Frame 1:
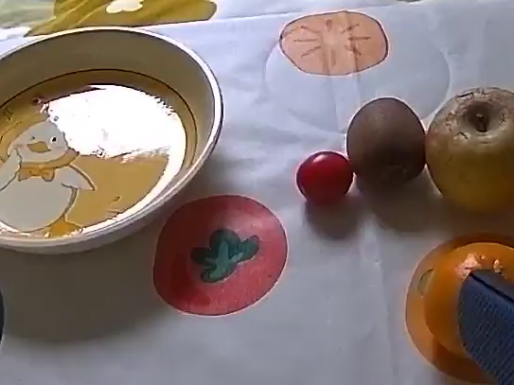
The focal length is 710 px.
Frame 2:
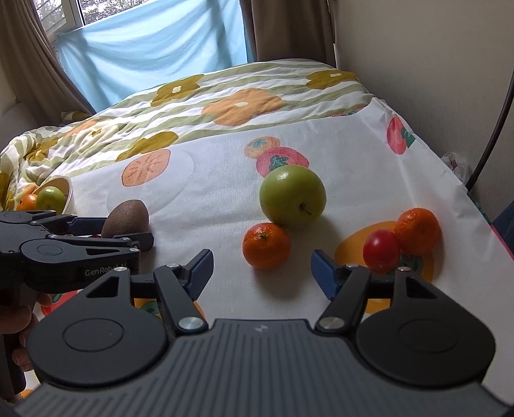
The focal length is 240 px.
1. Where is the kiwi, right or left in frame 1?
right
